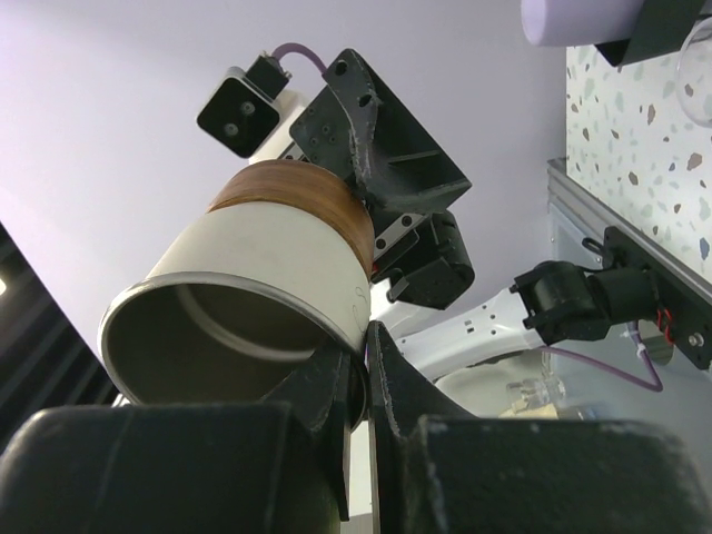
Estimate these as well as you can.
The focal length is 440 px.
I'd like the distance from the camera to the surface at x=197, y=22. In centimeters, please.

58.0

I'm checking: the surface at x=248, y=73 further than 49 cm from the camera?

no

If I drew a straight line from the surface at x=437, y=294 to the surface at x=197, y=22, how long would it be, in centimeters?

49.9

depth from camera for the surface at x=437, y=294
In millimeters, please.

378

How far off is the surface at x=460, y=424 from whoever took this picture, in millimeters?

33

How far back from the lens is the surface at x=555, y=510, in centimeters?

2.9

